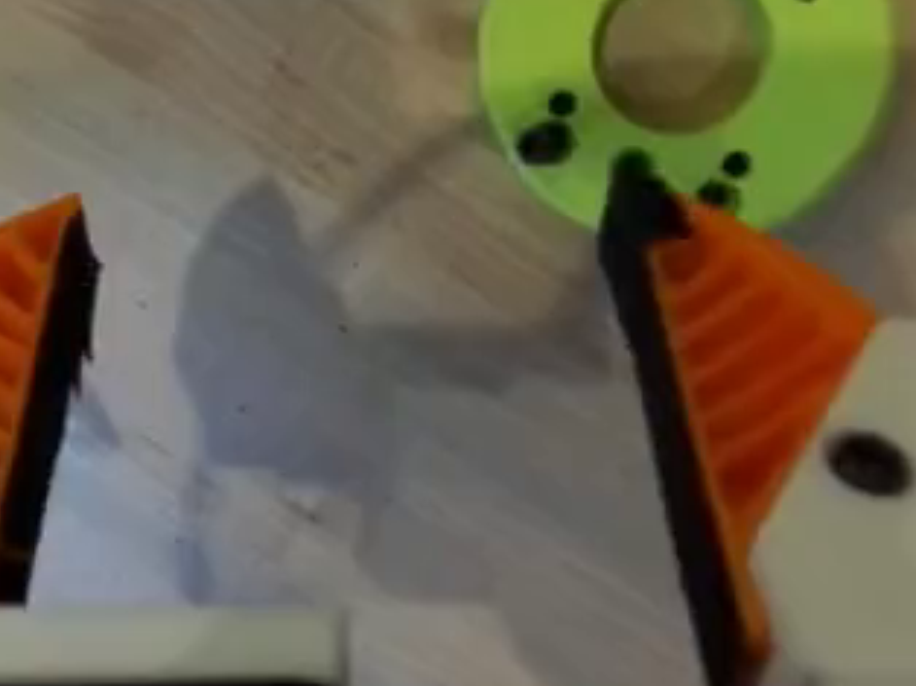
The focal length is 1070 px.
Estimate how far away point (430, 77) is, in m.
0.276
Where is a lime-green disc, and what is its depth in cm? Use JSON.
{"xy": [687, 33], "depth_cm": 25.6}
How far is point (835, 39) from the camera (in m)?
0.236
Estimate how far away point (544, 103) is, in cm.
25.1
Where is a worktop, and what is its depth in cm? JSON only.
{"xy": [255, 83], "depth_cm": 28.7}
